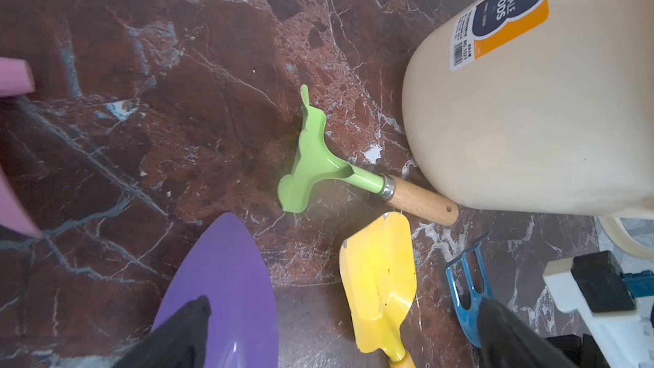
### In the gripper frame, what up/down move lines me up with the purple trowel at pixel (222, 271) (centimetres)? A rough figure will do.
Shift 3 cm down.

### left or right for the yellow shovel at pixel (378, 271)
I'd say right.

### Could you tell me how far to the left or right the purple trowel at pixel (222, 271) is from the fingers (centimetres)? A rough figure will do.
6 cm left, roughly.

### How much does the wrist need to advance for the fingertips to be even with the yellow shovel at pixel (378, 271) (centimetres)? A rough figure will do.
The yellow shovel at pixel (378, 271): 9 cm.

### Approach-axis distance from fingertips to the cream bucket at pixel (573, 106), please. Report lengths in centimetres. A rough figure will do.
8 cm more.

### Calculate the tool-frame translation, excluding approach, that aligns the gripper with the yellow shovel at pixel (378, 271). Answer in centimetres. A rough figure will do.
It's 3 cm right and 9 cm down.

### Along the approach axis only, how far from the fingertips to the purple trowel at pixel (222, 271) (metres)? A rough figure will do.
Approx. 0.05 m.

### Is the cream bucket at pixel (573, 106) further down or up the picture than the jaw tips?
In the picture, the cream bucket at pixel (573, 106) appears further up.

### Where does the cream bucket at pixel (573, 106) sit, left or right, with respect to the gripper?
right

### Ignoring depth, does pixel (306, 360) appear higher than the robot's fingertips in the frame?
No.

